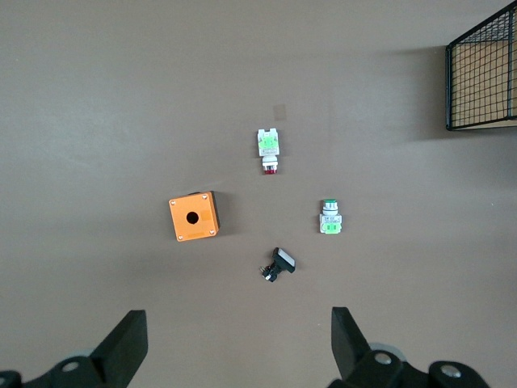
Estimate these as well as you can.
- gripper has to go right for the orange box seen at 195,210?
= No
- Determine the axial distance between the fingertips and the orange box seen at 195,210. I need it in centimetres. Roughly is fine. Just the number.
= 39
